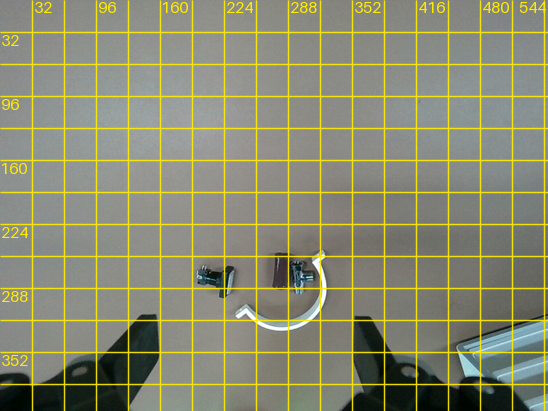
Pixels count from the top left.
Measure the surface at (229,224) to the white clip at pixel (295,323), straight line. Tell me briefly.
Looks like 8.7 inches.
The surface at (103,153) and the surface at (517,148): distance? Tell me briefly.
Approximately 28.3 inches.
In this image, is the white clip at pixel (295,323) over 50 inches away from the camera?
no
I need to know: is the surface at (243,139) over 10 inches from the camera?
yes
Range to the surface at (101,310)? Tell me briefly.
Roughly 24.5 inches.
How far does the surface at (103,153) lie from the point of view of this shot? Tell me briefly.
Roughly 22.4 inches from the viewpoint.
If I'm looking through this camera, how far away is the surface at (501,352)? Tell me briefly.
Depth: 24.3 inches.
